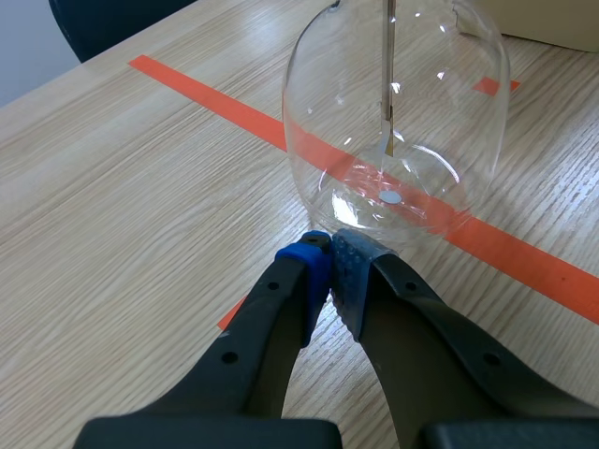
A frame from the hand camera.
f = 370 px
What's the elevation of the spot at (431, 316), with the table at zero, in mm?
Relative to the table, the height of the spot at (431, 316) is 75 mm.
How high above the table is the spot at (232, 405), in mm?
Measured up from the table, the spot at (232, 405) is at 93 mm.
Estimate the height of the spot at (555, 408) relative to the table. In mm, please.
The spot at (555, 408) is 84 mm above the table.
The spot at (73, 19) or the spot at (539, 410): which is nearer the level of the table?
The one that's lower is the spot at (73, 19).
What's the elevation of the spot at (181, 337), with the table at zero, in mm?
Relative to the table, the height of the spot at (181, 337) is 0 mm.
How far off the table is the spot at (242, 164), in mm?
The spot at (242, 164) is 0 mm above the table.
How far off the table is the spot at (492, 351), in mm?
Relative to the table, the height of the spot at (492, 351) is 78 mm.
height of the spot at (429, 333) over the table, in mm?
The spot at (429, 333) is 74 mm above the table.
